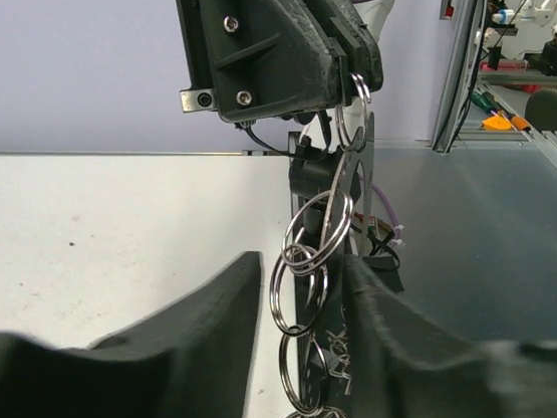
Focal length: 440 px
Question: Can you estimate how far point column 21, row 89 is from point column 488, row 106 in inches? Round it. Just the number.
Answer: 40

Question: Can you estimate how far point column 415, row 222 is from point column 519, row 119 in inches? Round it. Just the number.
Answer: 22

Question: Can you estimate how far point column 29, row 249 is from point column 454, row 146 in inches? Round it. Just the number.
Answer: 30

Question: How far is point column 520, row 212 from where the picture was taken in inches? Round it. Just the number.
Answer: 27

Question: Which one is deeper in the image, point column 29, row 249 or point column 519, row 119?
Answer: point column 519, row 119

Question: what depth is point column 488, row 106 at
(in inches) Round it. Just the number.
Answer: 41

